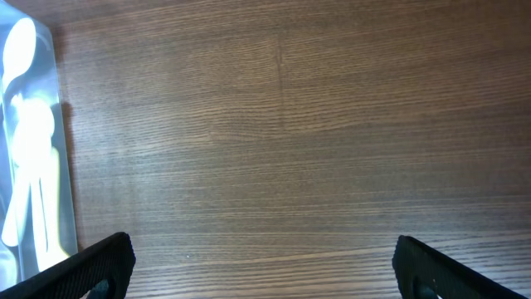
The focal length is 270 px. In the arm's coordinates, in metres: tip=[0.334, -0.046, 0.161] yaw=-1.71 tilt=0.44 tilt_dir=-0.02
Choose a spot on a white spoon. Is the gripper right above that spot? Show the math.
White spoon: pixel (21, 41)
Spot straight below the gripper: (273, 185)
Offset right in the image ≈ -0.258 m
Offset up in the image ≈ 0.143 m
Image right, in the arm's axes = (cos(yaw), sin(yaw)) = (cos(-1.71), sin(-1.71)) = (-0.139, -0.990)
Image up, in the arm's axes = (-sin(yaw), cos(yaw)) = (0.990, -0.139)
Move = offset right × image right + offset up × image up = -0.258 × (-0.139, -0.990) + 0.143 × (0.990, -0.139) = (0.177, 0.236) m
New position = tip + move = (0.334, -0.046) + (0.177, 0.236) = (0.511, 0.190) m
Distance to move = √(0.177² + 0.236²) = 0.295 m
Lined up (within 0.02 m)? 0.295 ≥ 0.02, so no
